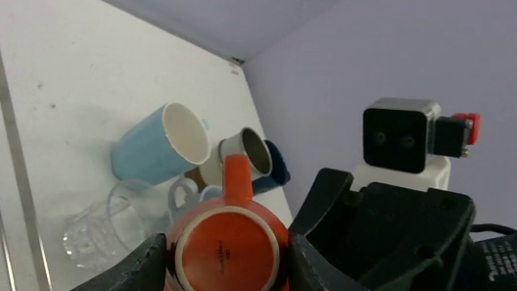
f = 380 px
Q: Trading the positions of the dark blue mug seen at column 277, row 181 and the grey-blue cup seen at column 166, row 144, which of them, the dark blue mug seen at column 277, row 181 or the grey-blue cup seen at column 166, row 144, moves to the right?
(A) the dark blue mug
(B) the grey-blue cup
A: (B)
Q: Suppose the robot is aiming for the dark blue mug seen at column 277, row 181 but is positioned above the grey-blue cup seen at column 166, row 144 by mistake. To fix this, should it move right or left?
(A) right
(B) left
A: (A)
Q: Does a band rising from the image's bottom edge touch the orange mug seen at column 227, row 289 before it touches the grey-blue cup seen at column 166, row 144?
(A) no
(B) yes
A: (B)
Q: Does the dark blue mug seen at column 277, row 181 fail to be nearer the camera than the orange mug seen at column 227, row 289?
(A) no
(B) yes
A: (B)
